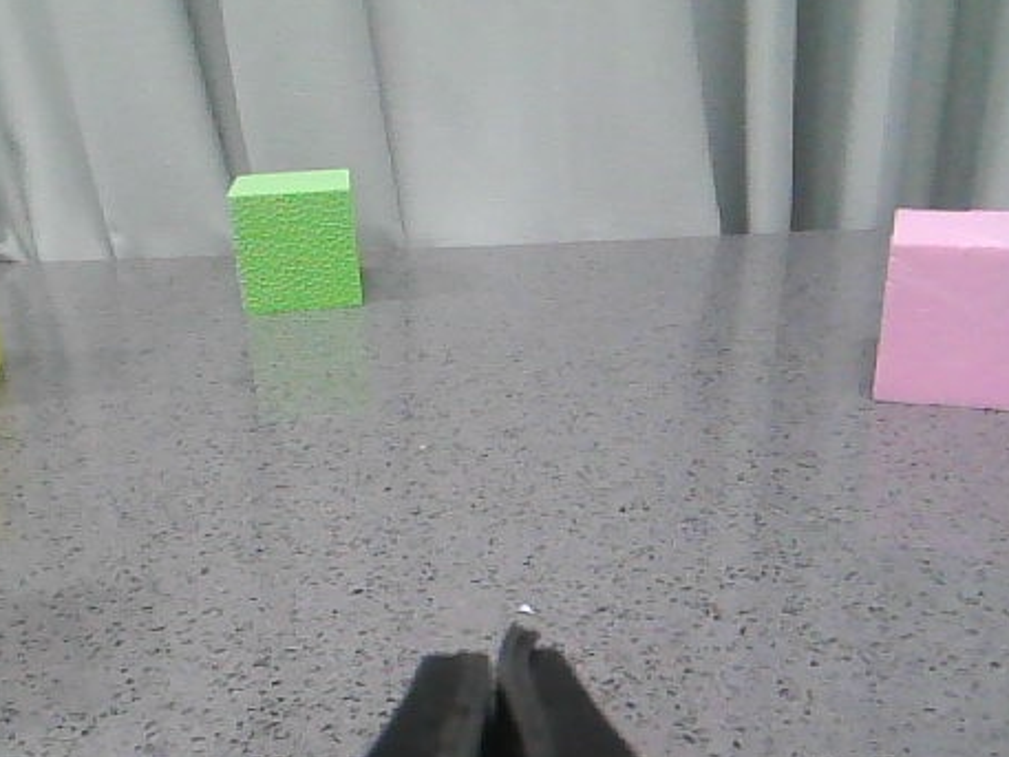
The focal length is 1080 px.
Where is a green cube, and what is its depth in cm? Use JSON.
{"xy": [294, 217], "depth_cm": 53.9}
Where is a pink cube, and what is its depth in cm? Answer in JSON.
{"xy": [981, 283], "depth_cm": 37.9}
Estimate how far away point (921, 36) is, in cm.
64.5
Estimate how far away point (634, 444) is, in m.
0.38
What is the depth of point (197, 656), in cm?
27.7
